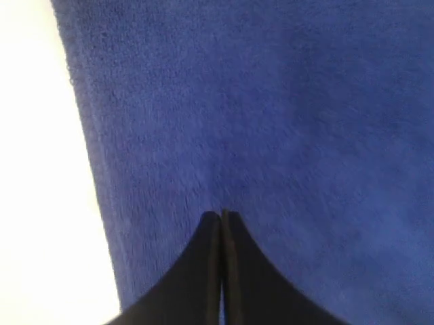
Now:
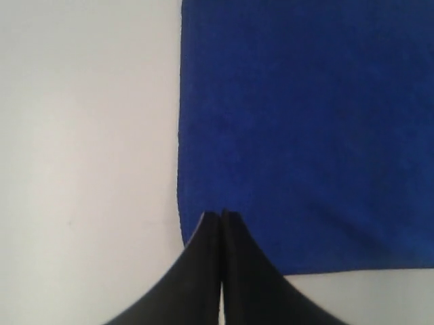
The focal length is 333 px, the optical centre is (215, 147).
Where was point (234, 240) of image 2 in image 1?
on the gripper
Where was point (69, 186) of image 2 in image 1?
out of view
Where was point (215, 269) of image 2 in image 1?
on the gripper
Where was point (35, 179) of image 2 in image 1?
out of view
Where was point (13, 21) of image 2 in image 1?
out of view
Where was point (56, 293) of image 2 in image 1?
out of view
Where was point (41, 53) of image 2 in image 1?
out of view
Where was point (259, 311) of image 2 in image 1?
on the gripper
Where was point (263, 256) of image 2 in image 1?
on the gripper
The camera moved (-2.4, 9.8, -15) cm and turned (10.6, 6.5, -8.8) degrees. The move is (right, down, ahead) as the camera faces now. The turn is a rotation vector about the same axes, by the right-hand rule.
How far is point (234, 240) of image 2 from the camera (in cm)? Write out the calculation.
Same point in image 1: it moves with the camera, so can't triangulate
Depth by eye ≈ 9.3 cm
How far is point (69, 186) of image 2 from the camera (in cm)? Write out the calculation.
Same point in image 1: out of view, so can't triangulate
Depth by eye ≈ 26.4 cm
